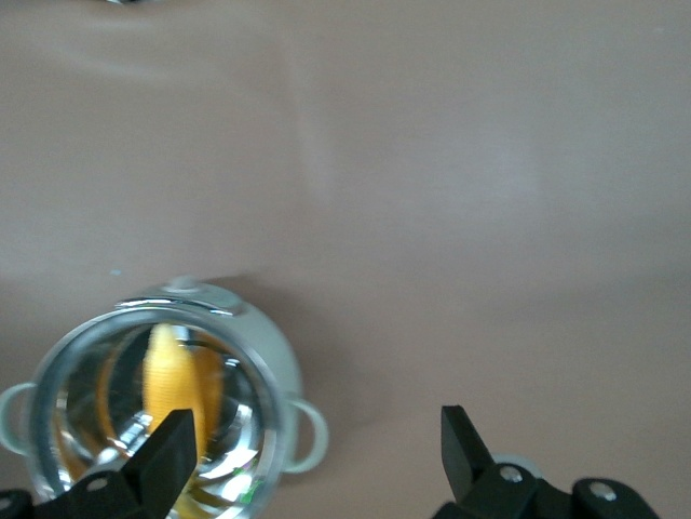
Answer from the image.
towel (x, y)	towel not found
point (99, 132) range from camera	496 millimetres
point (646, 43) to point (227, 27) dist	502 millimetres
